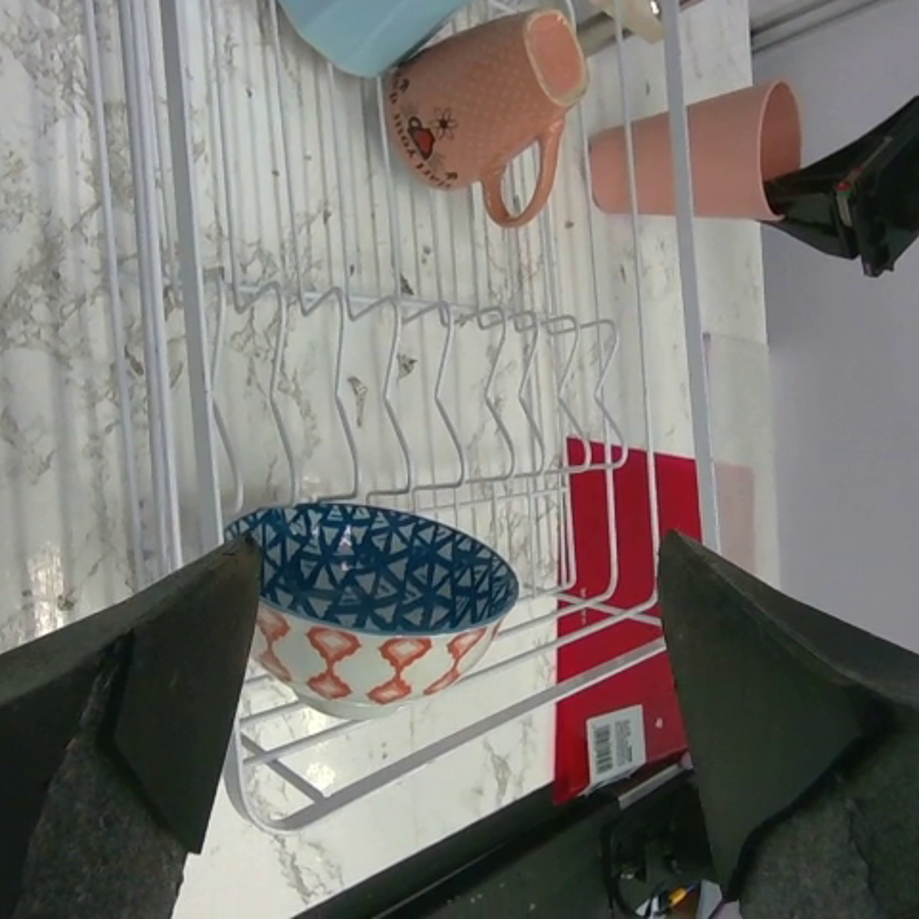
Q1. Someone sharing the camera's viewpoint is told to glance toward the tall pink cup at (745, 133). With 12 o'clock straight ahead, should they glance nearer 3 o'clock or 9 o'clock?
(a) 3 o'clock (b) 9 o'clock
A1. (a) 3 o'clock

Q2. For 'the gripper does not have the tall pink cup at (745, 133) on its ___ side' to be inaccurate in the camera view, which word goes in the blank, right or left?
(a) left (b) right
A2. (b) right

